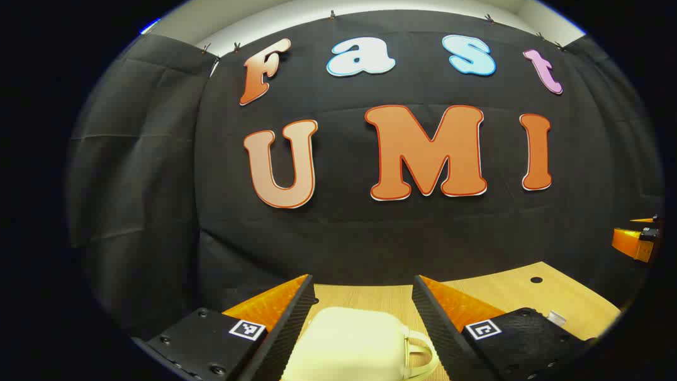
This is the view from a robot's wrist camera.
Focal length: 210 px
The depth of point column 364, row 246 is 65 centimeters.
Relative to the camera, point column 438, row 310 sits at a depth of 8 centimeters.
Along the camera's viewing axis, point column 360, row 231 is 65 centimeters out.
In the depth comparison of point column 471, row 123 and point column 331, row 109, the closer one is point column 471, row 123.
